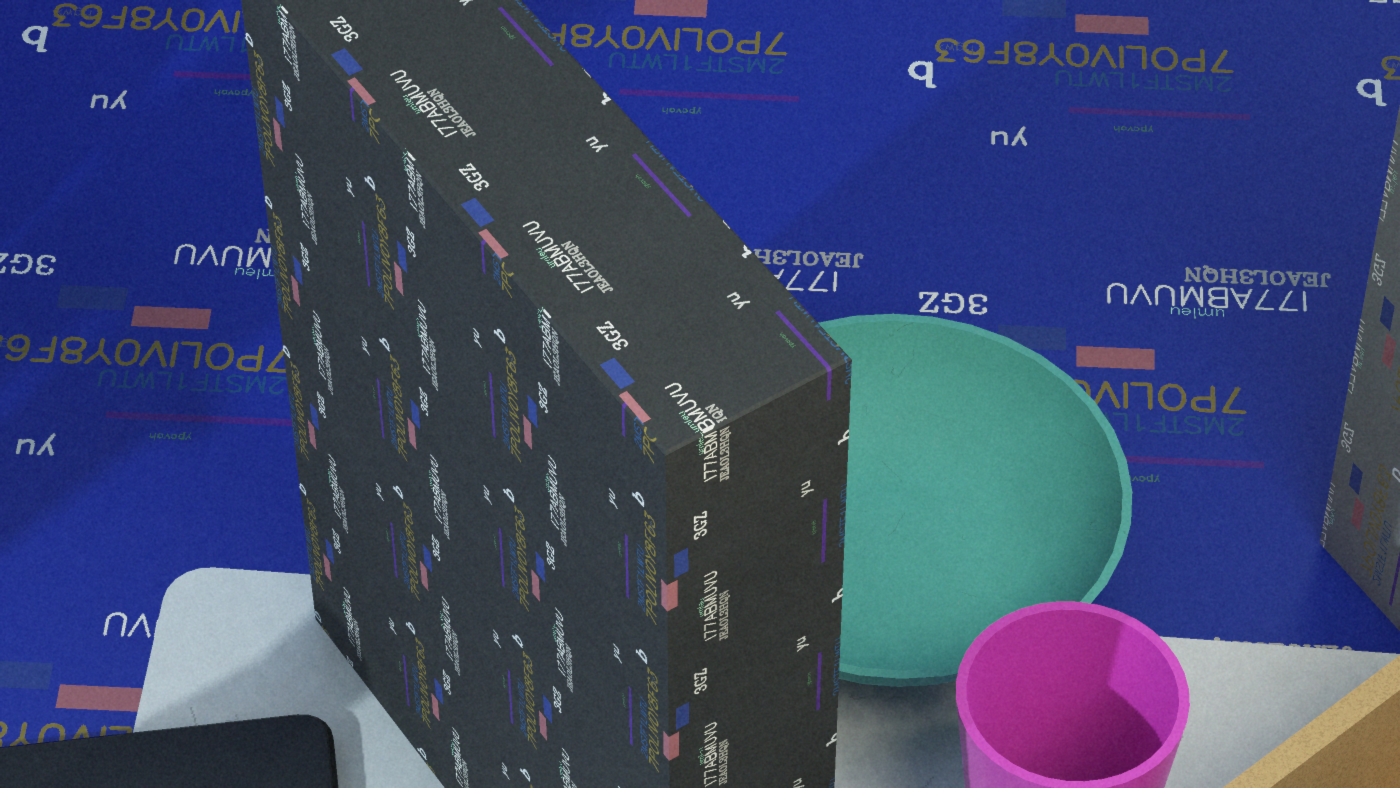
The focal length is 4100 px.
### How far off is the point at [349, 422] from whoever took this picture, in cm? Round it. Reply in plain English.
Measured from the camera, the point at [349, 422] is 116 centimeters away.

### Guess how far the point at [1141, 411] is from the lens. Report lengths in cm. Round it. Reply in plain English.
The camera is separated from the point at [1141, 411] by 133 centimeters.

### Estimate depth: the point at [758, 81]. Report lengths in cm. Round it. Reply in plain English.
Relative to the camera, the point at [758, 81] sits at a depth of 143 centimeters.

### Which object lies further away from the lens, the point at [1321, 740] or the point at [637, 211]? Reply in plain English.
Between the point at [1321, 740] and the point at [637, 211], the greater distance from the camera belongs to the point at [1321, 740].

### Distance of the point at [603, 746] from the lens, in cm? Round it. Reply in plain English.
In camera coordinates, the point at [603, 746] has a depth of 109 centimeters.

